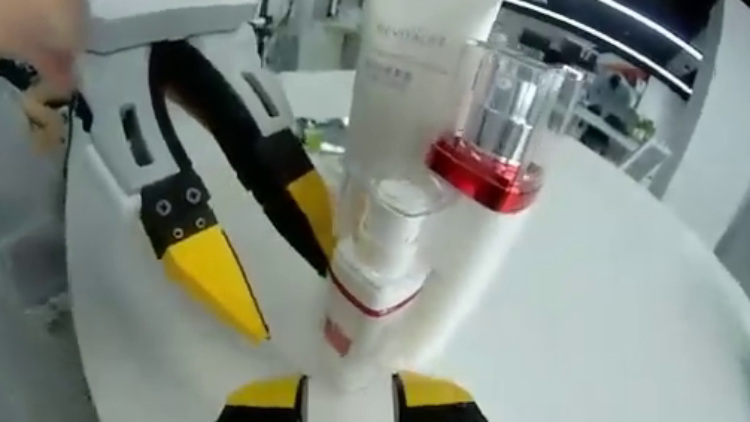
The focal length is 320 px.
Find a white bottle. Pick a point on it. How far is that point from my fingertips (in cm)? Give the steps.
Where the fingertips would meet: pixel (377, 366), depth ≈ 12.8 cm
White bottle: pixel (377, 273), depth ≈ 9.8 cm
Ahead = object depth − fingertip depth = 9.8 − 12.8 = -3.0 cm
Right of the fingertips ≈ -0.3 cm
Down from the fingertips ≈ -4.4 cm
Distance = √(ahead² + right² + down²) = √((-3.0)² + (-0.3)² + (-4.4)²) = 5.3 cm
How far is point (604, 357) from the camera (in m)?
0.189
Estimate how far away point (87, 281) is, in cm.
17.3
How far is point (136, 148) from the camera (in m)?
0.090
